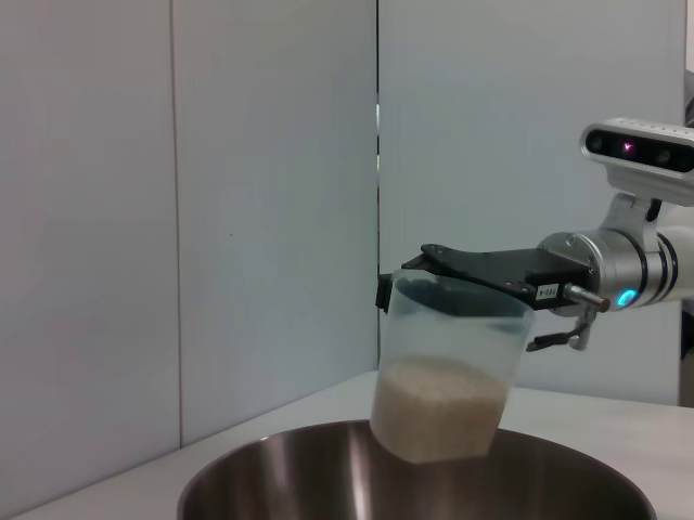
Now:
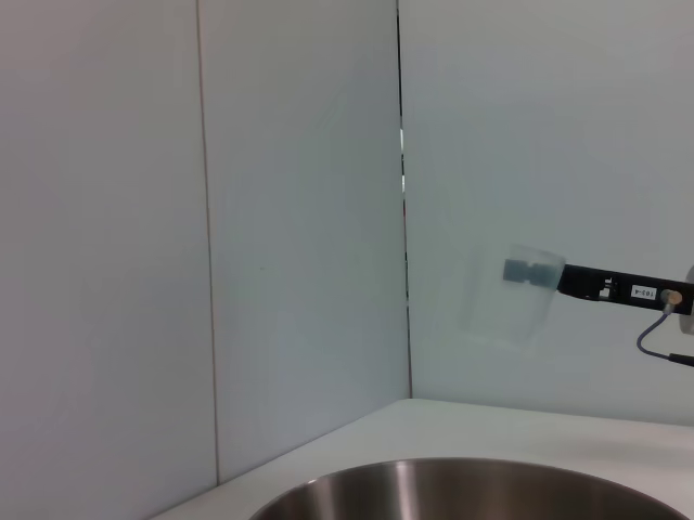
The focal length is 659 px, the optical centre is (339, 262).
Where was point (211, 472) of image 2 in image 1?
[175, 436]
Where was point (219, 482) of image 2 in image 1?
[182, 445]
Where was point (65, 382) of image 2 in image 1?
[26, 341]
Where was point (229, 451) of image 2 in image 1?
[193, 415]
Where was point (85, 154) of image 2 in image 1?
[49, 112]
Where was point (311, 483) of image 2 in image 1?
[264, 440]
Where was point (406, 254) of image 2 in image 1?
[377, 228]
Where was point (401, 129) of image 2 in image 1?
[377, 104]
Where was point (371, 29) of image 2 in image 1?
[348, 0]
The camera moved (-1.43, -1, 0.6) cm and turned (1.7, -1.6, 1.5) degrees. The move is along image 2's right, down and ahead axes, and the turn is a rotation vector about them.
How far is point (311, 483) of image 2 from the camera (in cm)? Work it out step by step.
Match in image 1: (264, 440)
Lens distortion: small
Without the rotation = (264, 440) rotated by (-1.7, 1.6, -1.5) degrees = (287, 462)
Parallax in x = 287 - 311 = -24 px
Pixels from centre = 287 - 339 = -52 px
Depth = (focal length · move right - pixels from centre · move ahead) / parallax = (659 · (-1.43) - (-52) · 0.6) / (-24) = (-942.37 - (-31.2)) / (-24) = -911.17 / (-24) = 38.0 cm
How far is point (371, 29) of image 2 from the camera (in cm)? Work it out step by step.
Match in image 1: (348, 0)
Lens distortion: small
Without the rotation = (348, 0) rotated by (-1.7, 1.6, -1.5) degrees = (360, 22)
Parallax in x = 360 - 371 = -11 px
Pixels from centre = 360 - 339 = 21 px
Depth = (focal length · move right - pixels from centre · move ahead) / parallax = (659 · (-1.43) - 21 · 0.6) / (-11) = (-942.37 - 12.6) / (-11) = -954.97 / (-11) = 86.8 cm
